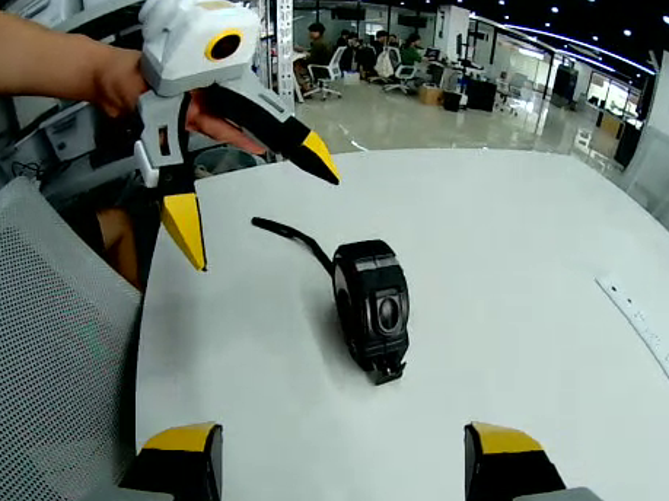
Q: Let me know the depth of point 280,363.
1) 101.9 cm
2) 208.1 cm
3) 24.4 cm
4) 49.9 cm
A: 3)
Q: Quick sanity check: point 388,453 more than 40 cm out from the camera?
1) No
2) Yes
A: 1)
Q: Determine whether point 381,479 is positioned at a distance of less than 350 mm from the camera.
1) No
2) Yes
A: 2)
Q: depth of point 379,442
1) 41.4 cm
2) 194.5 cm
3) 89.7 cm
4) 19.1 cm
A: 4)
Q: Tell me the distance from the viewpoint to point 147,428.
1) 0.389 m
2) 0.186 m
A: 2)
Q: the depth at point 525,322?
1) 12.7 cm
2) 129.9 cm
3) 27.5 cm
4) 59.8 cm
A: 3)
